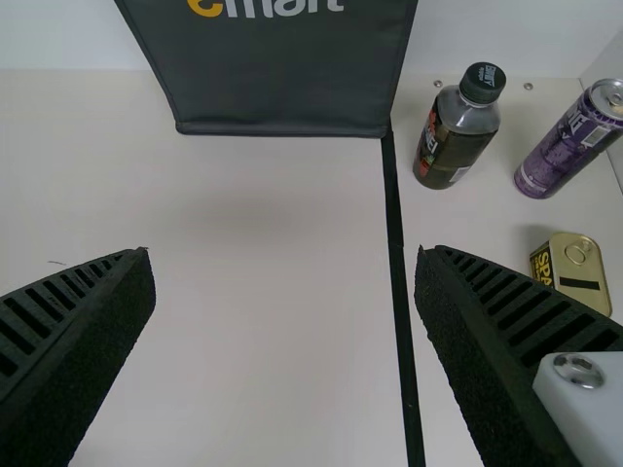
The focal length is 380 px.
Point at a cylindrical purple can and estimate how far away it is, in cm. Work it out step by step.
Pixel: (568, 144)
Opposite edges: (557, 121), (595, 158)
Apparent size = √((595 − 557)² + (158 − 121)²) = 53 px
Physical size ≈ 5.7 cm
Depth = focal length × physical size ÷ apparent size = 380 × 5.7 ÷ 53 = 40.9 cm
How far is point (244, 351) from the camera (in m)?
0.420
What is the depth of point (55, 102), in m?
0.563
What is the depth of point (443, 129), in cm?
41.2
